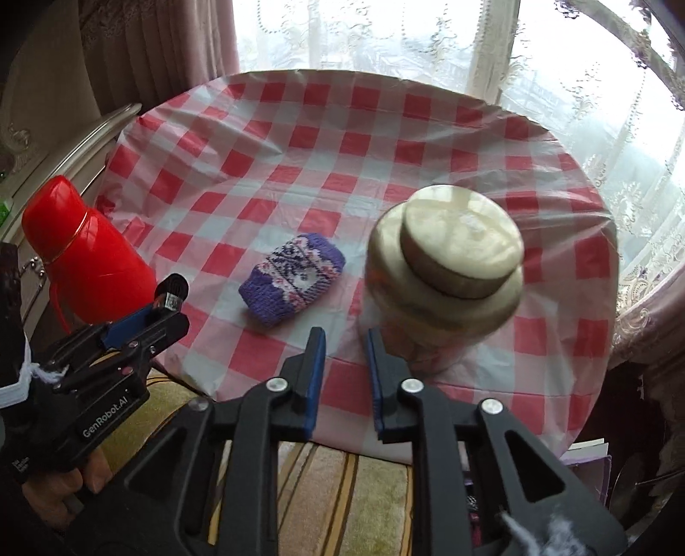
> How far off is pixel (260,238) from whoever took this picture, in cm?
Close to 37.7 cm.
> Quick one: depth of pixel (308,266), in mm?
Approximately 304 mm.
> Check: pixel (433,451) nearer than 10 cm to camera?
yes
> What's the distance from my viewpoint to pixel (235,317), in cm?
Roughly 30.0 cm from the viewpoint.
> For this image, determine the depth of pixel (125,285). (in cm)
Looks like 23.8 cm.
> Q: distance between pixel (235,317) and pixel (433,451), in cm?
Roughly 29.7 cm.
